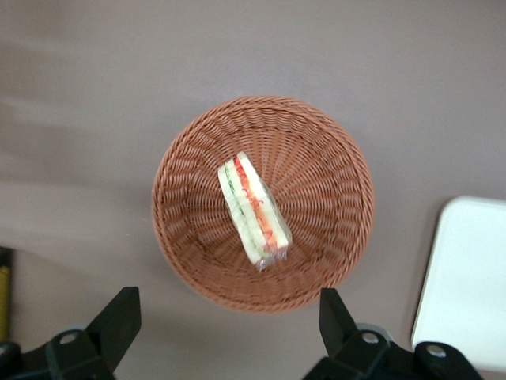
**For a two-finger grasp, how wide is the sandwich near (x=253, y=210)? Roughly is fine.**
Approx. 0.05 meters.

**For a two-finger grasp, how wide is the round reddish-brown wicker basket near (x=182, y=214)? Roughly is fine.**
Approx. 0.29 meters.

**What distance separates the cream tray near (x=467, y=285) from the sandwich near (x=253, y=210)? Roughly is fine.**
Approx. 0.38 meters.

